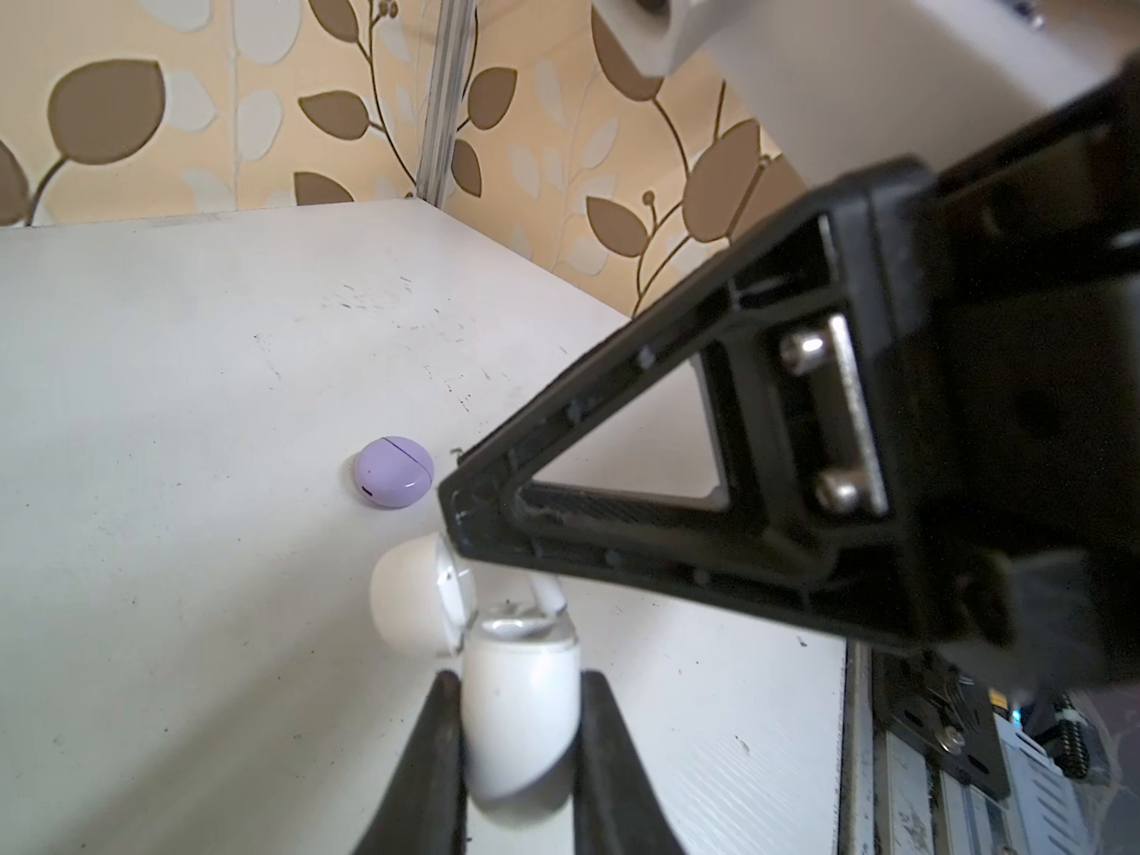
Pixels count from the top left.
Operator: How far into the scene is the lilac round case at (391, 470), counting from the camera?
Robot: 29.7 centimeters
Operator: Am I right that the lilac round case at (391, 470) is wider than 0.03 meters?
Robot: yes
